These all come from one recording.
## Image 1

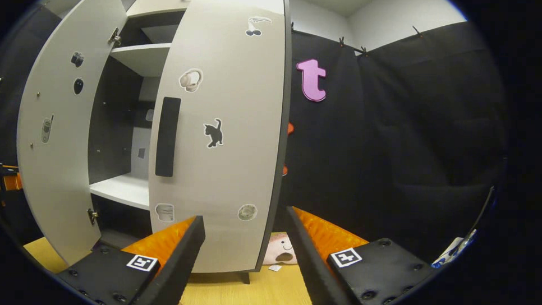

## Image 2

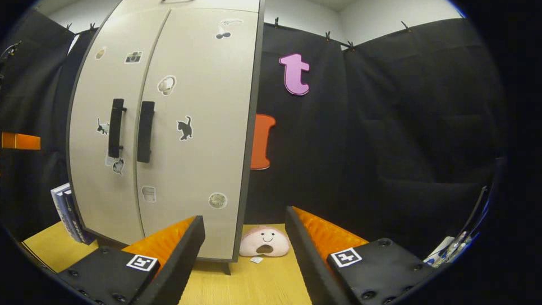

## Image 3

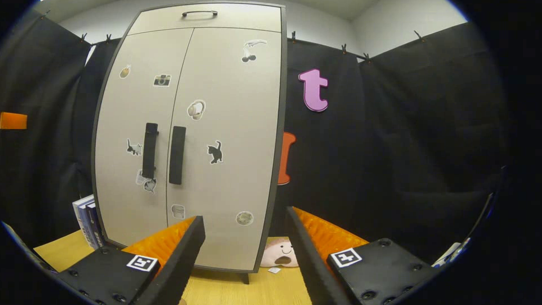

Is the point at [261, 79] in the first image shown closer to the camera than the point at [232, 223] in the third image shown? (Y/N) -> Y
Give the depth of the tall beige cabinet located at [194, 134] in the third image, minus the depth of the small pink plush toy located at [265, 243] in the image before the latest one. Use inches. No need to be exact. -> -10 inches
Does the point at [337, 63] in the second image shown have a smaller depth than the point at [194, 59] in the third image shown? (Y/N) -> N
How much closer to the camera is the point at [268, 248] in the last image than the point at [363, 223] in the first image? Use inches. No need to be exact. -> 12 inches
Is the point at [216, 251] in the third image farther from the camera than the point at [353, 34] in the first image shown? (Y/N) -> N
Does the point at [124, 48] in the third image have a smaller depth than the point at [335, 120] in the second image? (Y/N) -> Y
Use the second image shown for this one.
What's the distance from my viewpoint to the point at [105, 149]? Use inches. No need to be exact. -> ~12 inches
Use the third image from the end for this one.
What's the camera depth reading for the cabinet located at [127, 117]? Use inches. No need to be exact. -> ~19 inches
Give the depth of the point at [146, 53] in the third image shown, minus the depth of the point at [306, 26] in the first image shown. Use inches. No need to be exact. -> -43 inches
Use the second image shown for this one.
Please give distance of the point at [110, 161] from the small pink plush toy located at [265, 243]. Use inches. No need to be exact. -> ~25 inches
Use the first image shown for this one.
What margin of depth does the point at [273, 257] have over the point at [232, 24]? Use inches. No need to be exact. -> ~10 inches
